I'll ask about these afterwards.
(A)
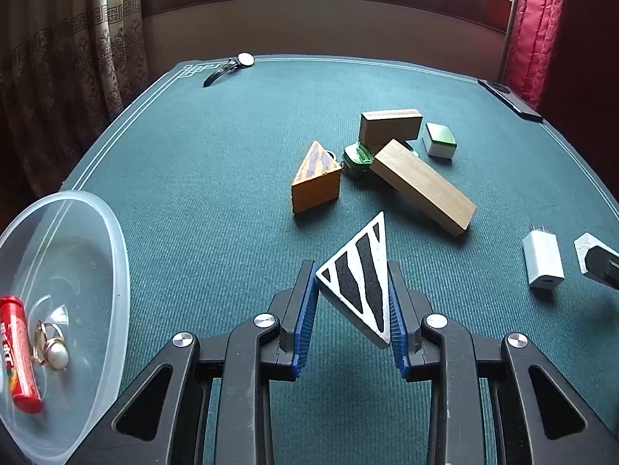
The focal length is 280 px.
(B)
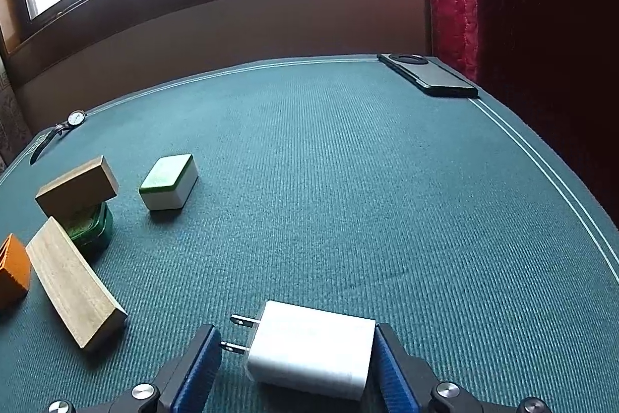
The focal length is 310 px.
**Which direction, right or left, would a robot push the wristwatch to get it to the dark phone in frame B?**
right

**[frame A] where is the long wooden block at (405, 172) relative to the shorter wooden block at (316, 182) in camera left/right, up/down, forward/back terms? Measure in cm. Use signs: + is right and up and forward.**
(+6.7, +0.8, +1.3)

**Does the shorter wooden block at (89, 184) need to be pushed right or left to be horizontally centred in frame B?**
right

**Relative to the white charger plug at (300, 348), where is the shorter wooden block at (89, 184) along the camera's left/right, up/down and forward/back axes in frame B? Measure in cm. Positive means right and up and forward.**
(-13.9, +7.8, +6.5)

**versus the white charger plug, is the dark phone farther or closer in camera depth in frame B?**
farther

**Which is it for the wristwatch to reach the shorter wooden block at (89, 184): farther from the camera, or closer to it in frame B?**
closer

